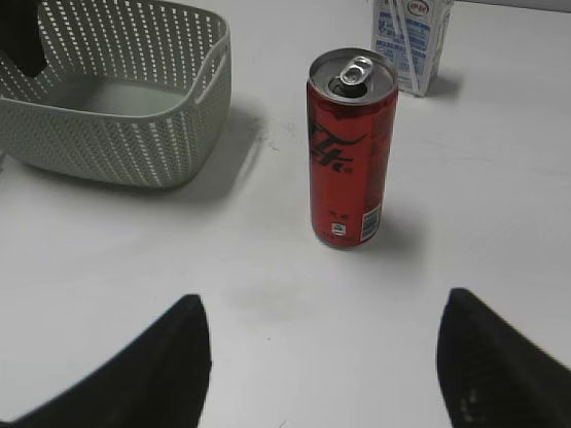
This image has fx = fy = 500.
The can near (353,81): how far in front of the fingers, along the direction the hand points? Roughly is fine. Approximately 20cm
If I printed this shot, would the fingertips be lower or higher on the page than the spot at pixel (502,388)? Higher
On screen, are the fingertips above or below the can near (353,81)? Below
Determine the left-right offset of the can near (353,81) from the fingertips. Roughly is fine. 2cm right
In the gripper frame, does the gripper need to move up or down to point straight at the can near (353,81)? Up
